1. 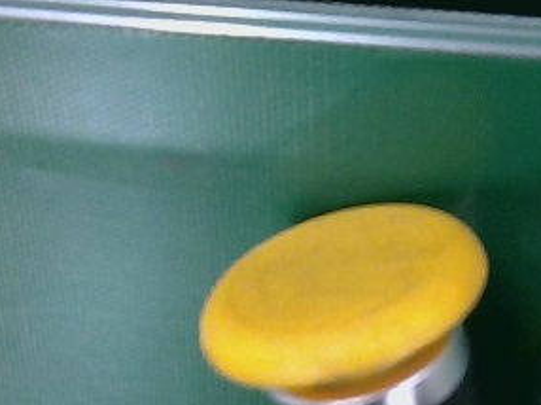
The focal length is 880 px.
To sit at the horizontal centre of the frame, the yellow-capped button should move left.
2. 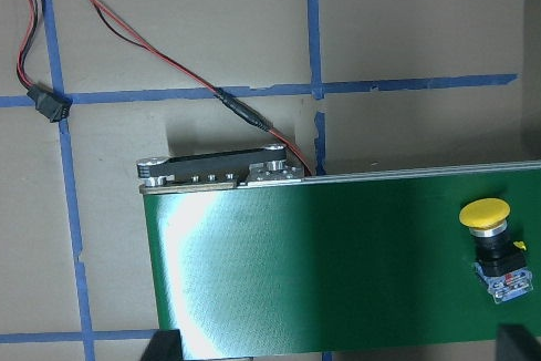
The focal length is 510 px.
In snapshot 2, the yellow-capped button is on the right.
